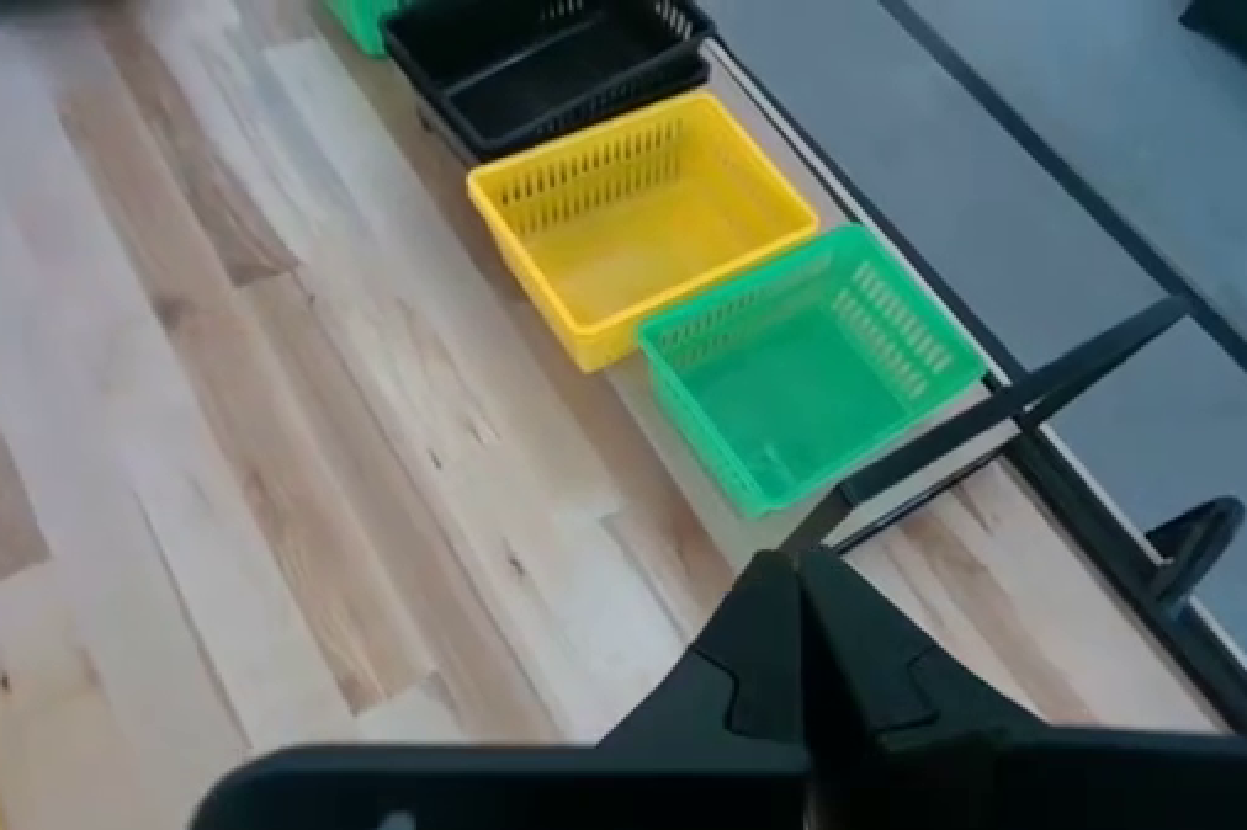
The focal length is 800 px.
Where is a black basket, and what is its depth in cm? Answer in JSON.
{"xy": [526, 70], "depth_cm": 50.6}
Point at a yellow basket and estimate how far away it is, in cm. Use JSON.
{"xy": [646, 205], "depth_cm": 49.4}
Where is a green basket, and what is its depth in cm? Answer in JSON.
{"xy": [809, 358], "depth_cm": 47.5}
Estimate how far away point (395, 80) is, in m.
0.571
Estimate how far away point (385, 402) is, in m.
0.459
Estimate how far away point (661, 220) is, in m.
0.496
